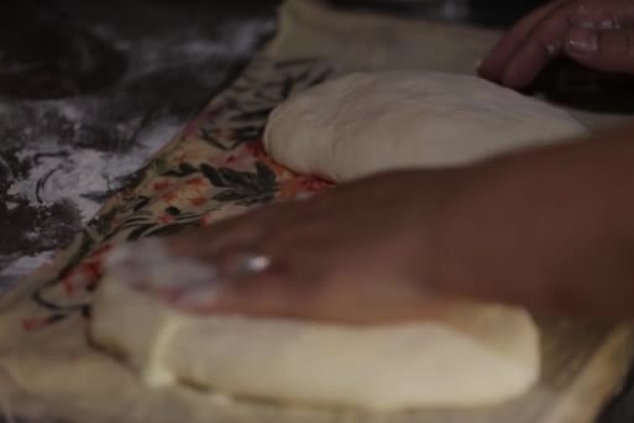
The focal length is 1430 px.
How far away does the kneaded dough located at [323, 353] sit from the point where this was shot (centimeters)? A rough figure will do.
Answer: 75
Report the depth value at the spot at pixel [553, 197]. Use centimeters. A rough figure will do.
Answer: 71
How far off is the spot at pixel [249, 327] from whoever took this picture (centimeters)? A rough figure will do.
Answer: 77
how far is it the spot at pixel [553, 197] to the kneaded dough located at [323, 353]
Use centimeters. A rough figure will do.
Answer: 15
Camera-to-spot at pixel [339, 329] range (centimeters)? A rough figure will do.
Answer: 76
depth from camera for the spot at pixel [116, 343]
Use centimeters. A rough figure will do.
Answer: 79
